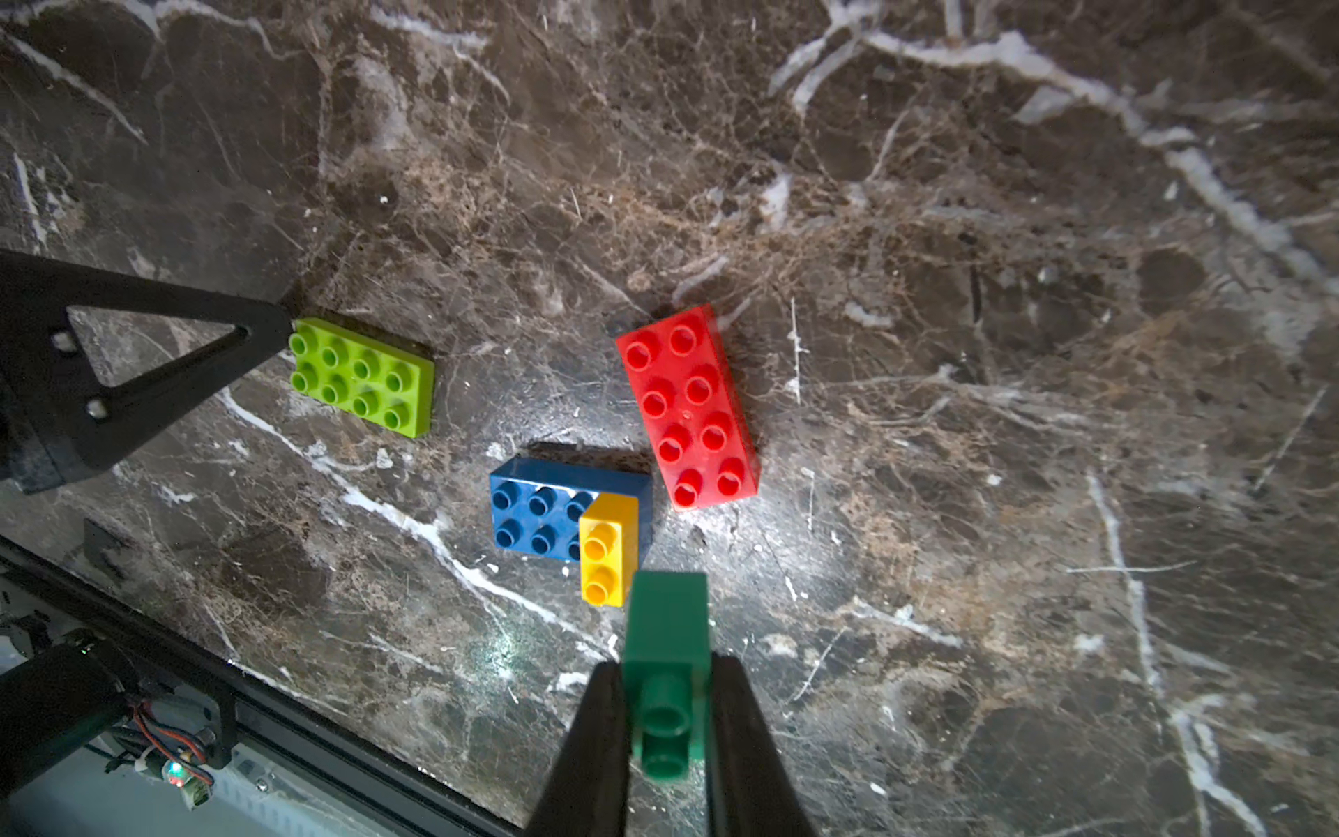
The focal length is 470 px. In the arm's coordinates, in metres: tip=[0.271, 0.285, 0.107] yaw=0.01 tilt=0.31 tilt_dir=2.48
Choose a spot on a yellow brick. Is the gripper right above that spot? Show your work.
Yellow brick: pixel (611, 515)
Spot straight below the gripper: (670, 685)
Offset right in the picture ≈ -0.037 m
Offset up in the picture ≈ -0.001 m
Picture right, in the arm's axes = (cos(yaw), sin(yaw)) = (cos(0.01), sin(0.01)) = (1.000, 0.010)
Picture up, in the arm's axes = (-sin(yaw), cos(yaw)) = (-0.010, 1.000)
Move = offset right × picture right + offset up × picture up = -0.037 × (1.000, 0.010) + (-0.001) × (-0.010, 1.000) = (-0.037, -0.001) m
Goal = tip + move = (0.271, 0.285) + (-0.037, -0.001) = (0.234, 0.284) m
Length of the move = √((-0.037)² + (-0.001)²) = 0.037 m
Lined up (within 0.02 m)? 0.037 ≥ 0.02, so no
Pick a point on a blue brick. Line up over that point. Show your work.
Blue brick: pixel (541, 492)
Spot straight below the gripper: (670, 685)
Offset right in the picture ≈ -0.071 m
Offset up in the picture ≈ -0.001 m
Picture right, in the arm's axes = (cos(yaw), sin(yaw)) = (cos(0.01), sin(0.01)) = (1.000, 0.010)
Picture up, in the arm's axes = (-sin(yaw), cos(yaw)) = (-0.010, 1.000)
Move = offset right × picture right + offset up × picture up = -0.071 × (1.000, 0.010) + (-0.001) × (-0.010, 1.000) = (-0.071, -0.002) m
Goal = tip + move = (0.271, 0.285) + (-0.071, -0.002) = (0.200, 0.283) m
Length of the move = √((-0.071)² + (-0.002)²) = 0.071 m
Already lined up (within 0.02 m)? 0.071 ≥ 0.02, so no
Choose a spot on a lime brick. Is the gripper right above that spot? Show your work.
Lime brick: pixel (369, 379)
Spot straight below the gripper: (670, 685)
Offset right in the picture ≈ -0.151 m
Offset up in the picture ≈ 0.036 m
Picture right, in the arm's axes = (cos(yaw), sin(yaw)) = (cos(0.01), sin(0.01)) = (1.000, 0.010)
Picture up, in the arm's axes = (-sin(yaw), cos(yaw)) = (-0.010, 1.000)
Move = offset right × picture right + offset up × picture up = -0.151 × (1.000, 0.010) + 0.036 × (-0.010, 1.000) = (-0.151, 0.034) m
Goal = tip + move = (0.271, 0.285) + (-0.151, 0.034) = (0.120, 0.319) m
Length of the move = √((-0.151)² + 0.034²) = 0.155 m
Lined up (within 0.02 m)? 0.155 ≥ 0.02, so no
